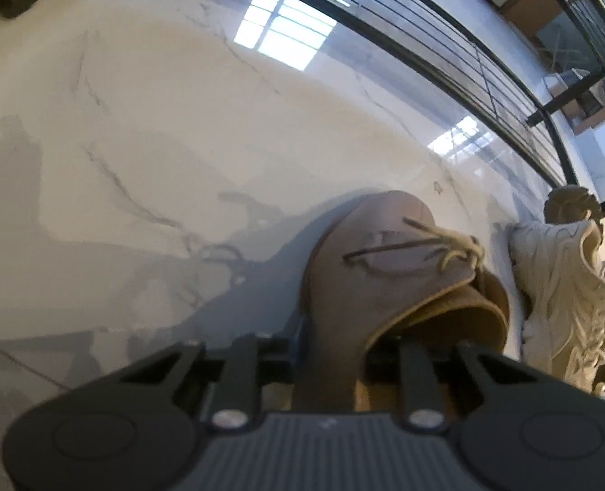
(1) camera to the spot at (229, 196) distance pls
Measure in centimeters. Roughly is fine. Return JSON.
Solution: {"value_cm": 20}
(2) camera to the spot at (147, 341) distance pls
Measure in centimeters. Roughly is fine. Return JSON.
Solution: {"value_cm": 15}
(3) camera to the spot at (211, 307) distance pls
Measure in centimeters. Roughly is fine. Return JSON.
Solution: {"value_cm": 17}
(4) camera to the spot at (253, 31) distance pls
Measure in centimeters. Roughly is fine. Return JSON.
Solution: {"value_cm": 27}
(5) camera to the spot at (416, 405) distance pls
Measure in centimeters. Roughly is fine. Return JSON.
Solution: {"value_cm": 6}
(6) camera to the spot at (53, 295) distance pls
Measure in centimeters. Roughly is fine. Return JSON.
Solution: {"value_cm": 13}
